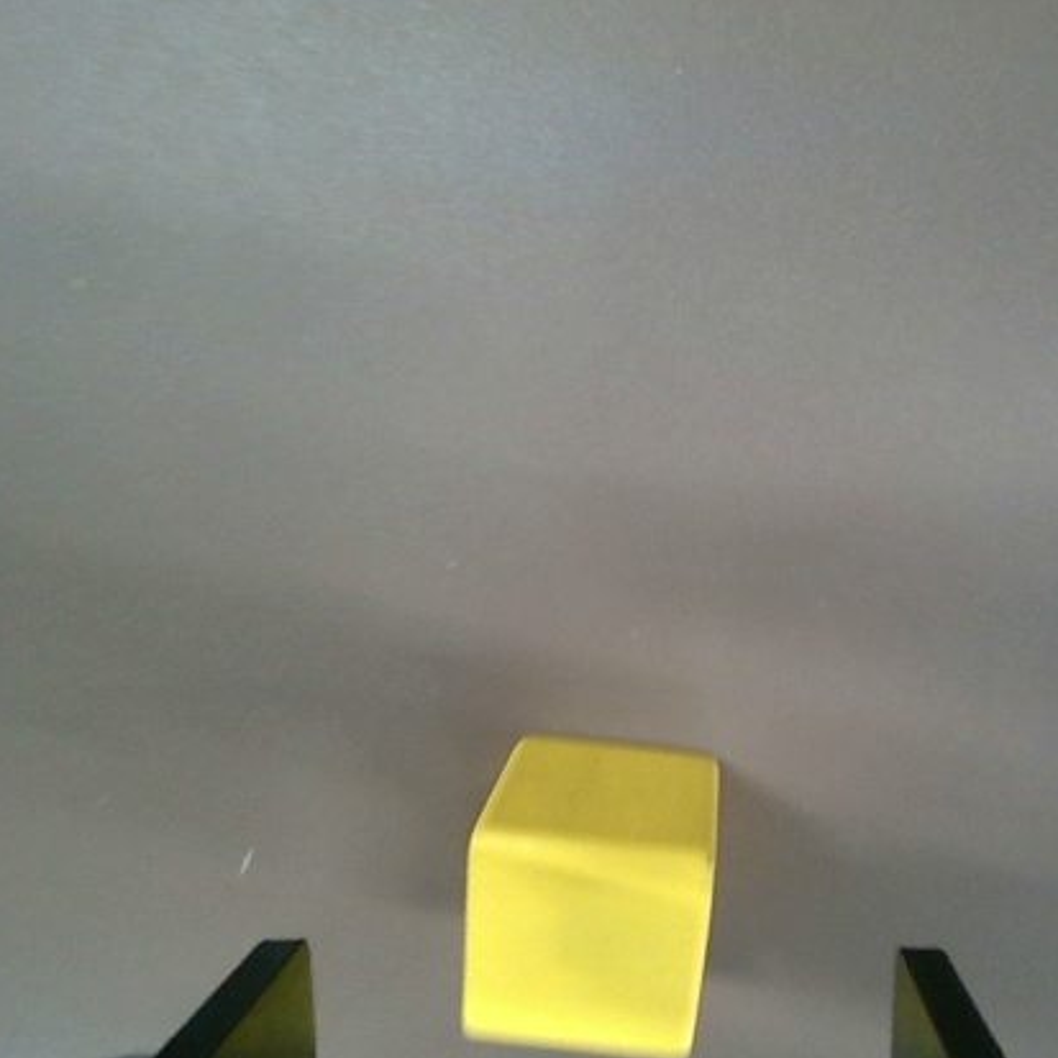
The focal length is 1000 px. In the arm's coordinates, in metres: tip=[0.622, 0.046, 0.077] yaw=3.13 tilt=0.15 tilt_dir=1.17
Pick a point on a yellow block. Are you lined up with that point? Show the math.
Yellow block: pixel (595, 838)
Where the gripper would land: (633, 858)
Error right in the picture ≈ -0.008 m
Error up in the picture ≈ 0.003 m
Picture right, in the arm's axes = (cos(yaw), sin(yaw)) = (cos(3.13), sin(3.13)) = (-1.000, 0.012)
Picture up, in the arm's axes = (-sin(yaw), cos(yaw)) = (-0.012, -1.000)
Move = error right · picture right + error up · picture up = -0.008 · (-1.000, 0.012) + 0.003 · (-0.012, -1.000) = (0.008, -0.003) m
New position = tip + move = (0.622, 0.046) + (0.008, -0.003) = (0.630, 0.043) m
Distance to move = √(0.008² + (-0.003)²) = 0.009 m
Lined up (within 0.02 m)? 0.009 < 0.02, so yes
